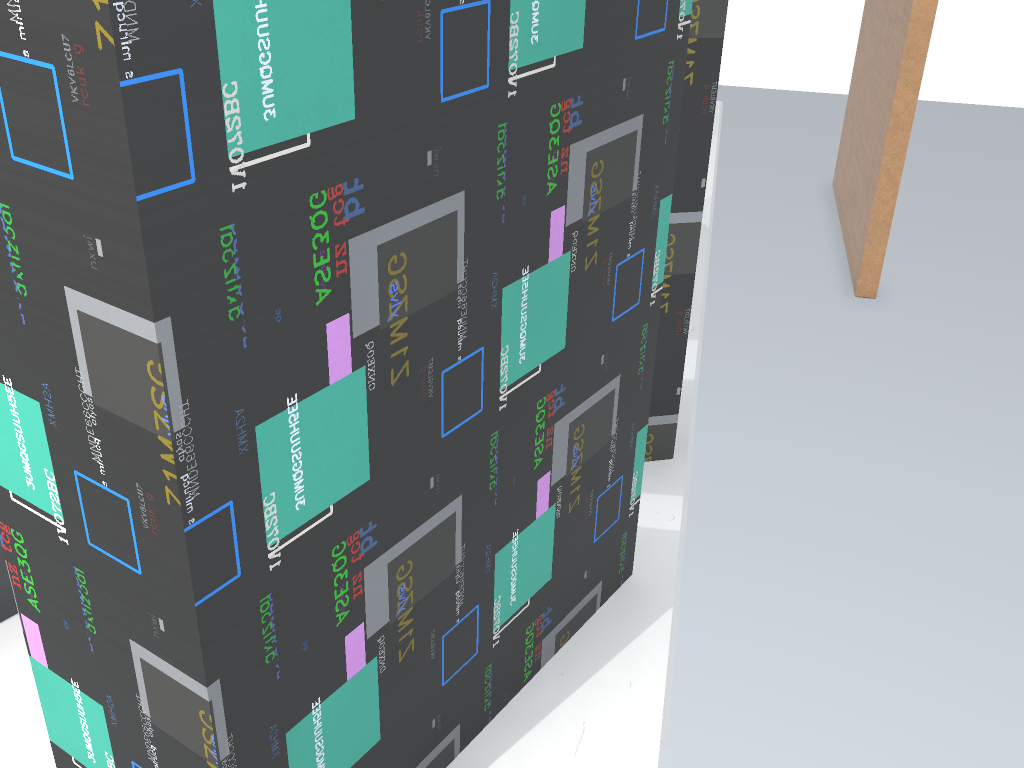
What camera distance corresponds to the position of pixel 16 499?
21.7 cm

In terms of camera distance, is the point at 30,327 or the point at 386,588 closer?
the point at 30,327

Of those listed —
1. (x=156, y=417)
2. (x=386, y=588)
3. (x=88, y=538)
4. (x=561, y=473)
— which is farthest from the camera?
(x=561, y=473)

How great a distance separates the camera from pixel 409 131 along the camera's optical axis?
20.1 centimetres

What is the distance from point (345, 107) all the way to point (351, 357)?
0.154 ft

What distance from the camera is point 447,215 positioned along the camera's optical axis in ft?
0.717

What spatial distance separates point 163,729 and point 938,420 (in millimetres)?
2226

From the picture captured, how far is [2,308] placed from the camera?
190mm

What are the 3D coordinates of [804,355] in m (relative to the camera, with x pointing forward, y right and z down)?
(2.473, 0.659, -0.064)

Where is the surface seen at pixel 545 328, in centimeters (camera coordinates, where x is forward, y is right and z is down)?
(26.6, 0.8, -1.3)

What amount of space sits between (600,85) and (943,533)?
6.004 feet

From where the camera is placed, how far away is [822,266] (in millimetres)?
2929

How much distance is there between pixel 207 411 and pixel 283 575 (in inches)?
1.75

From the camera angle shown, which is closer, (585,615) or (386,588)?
(386,588)

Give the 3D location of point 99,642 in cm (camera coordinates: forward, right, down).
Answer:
(22.0, -8.3, 5.2)

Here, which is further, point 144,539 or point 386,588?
point 386,588

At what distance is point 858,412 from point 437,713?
2.107 metres

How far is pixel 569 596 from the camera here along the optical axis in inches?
12.96

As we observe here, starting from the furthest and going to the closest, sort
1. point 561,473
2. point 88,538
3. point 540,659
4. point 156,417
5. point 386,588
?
point 540,659 → point 561,473 → point 386,588 → point 88,538 → point 156,417

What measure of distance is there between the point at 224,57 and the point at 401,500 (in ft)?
0.350

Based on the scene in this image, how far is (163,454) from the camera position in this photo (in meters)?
0.178

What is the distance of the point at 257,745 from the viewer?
0.220 meters

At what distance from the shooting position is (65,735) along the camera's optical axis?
0.821ft
